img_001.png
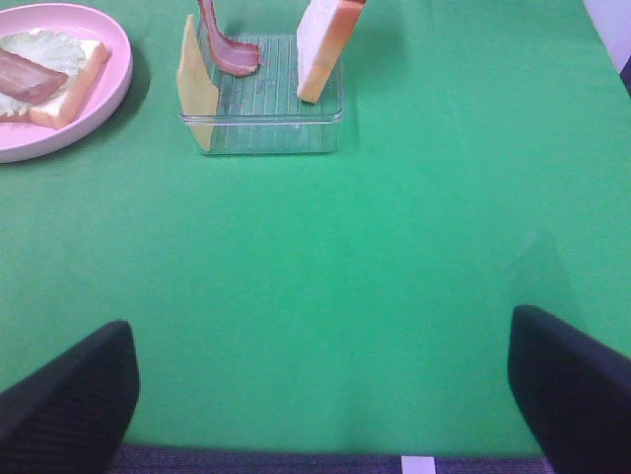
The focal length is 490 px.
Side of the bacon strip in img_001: left.
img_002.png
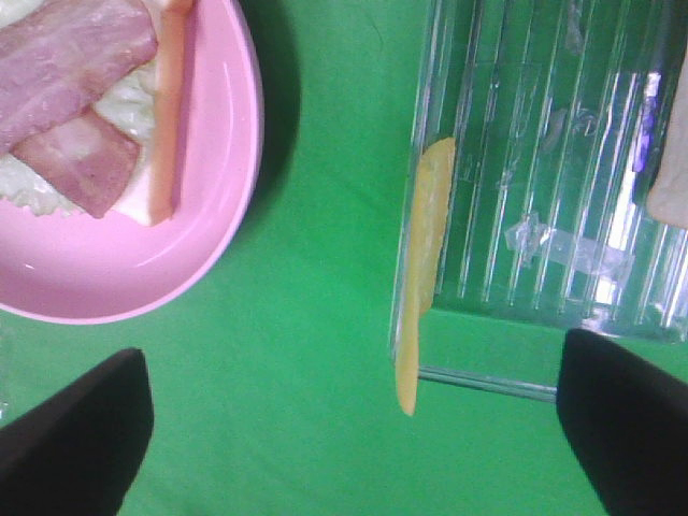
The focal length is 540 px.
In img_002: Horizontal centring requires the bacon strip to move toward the right.
